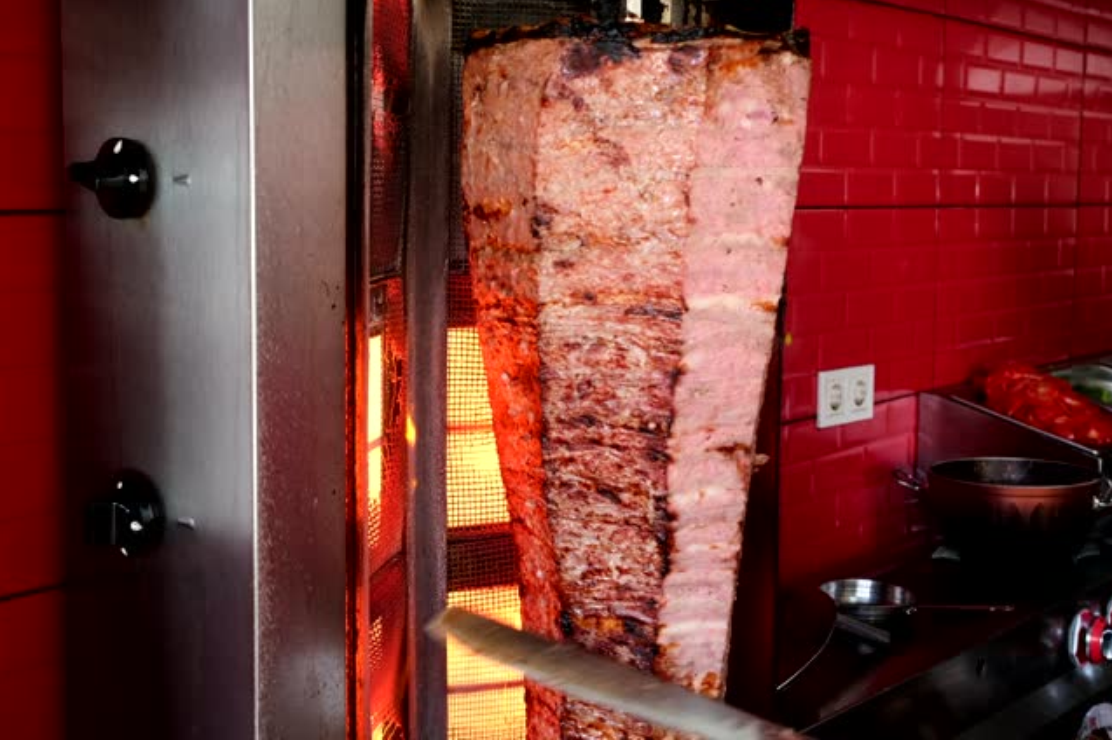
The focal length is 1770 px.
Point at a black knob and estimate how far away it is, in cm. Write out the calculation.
Location: (119, 177)
Edge pixels: (95, 157), (151, 201)
Size in pixels = sqrt((151 - 95)^2 + (201 - 157)^2) = 71 px
Real size: about 5.8 cm
Distance from the camera = focal length * real size / size in pixels = 1770 * 5.8 / 71 = 144.6 cm
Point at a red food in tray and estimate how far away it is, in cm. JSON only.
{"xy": [1053, 405], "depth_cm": 244.4}
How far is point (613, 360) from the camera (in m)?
1.446
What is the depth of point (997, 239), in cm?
265.7
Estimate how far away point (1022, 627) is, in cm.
222.7
